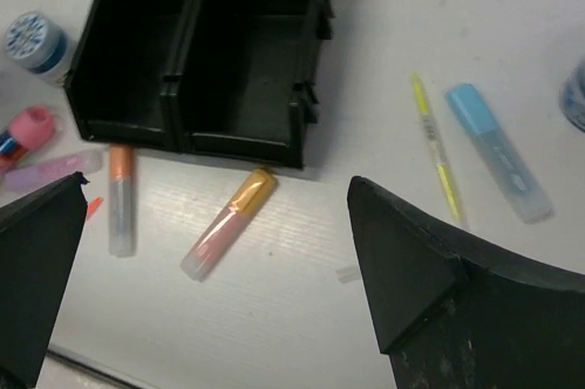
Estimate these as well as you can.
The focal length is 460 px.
How far away does the blue marker located at (508, 169) sit from the point where this was shot?
=> 0.356 m
What about the thin yellow pen located at (422, 102), within 0.6 m of the jaw tips?
=> yes
Which way to the blue marker located at (508, 169) from the tool tip, left or right?
=> right
